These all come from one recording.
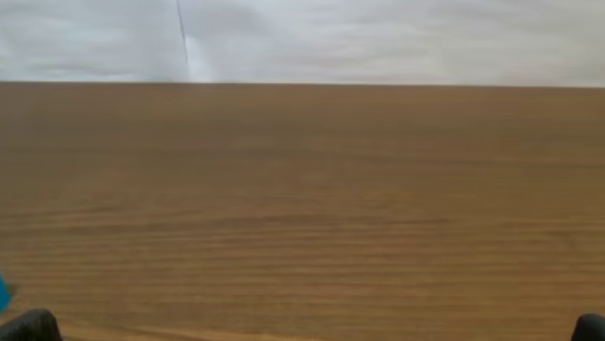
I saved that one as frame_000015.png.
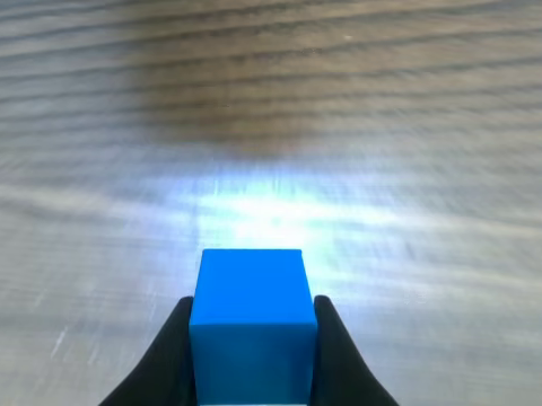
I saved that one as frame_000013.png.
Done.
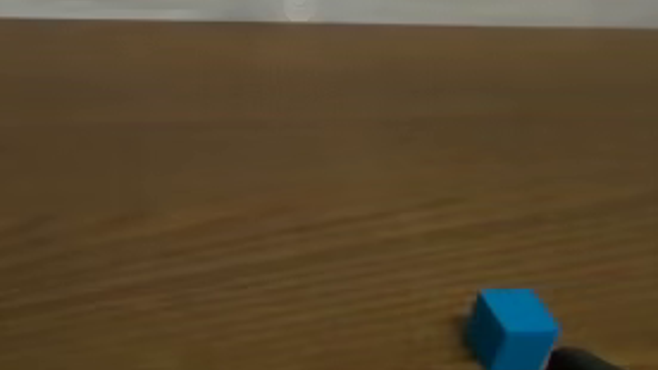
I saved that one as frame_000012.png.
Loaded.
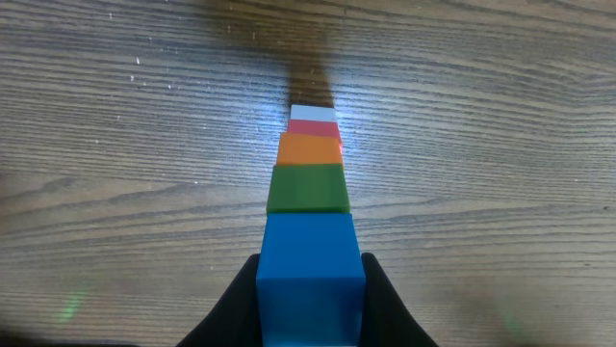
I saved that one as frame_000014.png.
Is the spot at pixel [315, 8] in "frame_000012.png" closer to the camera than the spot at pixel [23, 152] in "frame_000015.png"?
no
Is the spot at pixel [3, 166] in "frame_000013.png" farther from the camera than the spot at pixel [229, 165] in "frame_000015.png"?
no
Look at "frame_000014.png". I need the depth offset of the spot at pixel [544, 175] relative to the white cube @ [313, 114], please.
3.6 cm
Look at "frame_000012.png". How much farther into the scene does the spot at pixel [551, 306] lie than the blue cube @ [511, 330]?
6.1 cm
